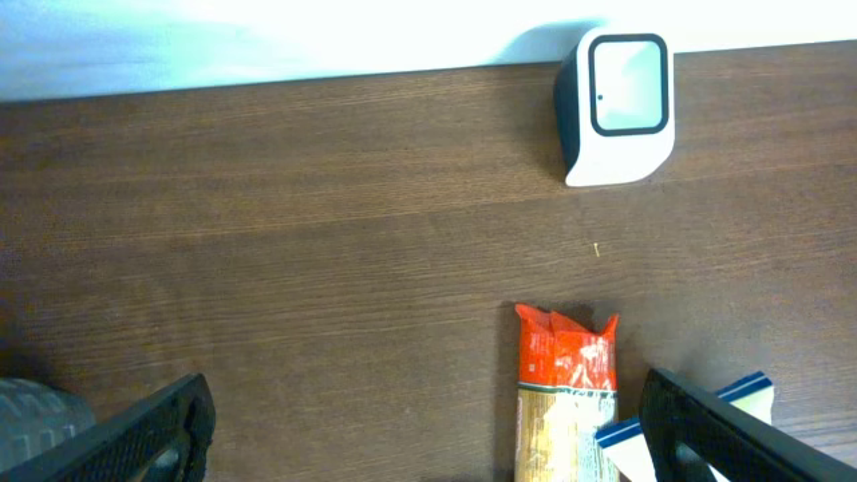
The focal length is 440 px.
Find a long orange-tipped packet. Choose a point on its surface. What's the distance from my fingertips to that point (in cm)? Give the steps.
Where the fingertips would meet: pixel (426, 396), depth ~ 9.5 cm
Long orange-tipped packet: pixel (567, 368), depth ~ 35.5 cm
Forward = object depth - fingertip depth = 35.5 - 9.5 = 26.0 cm
Right of the fingertips ~ 11.3 cm
Down from the fingertips ~ 7.0 cm
Total distance = sqrt(forward**2 + right**2 + down**2) = sqrt(26.0**2 + 11.3**2 + 7.0**2) = 29.2 cm
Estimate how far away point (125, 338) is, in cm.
36.4
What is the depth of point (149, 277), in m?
0.38
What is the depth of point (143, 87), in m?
0.41
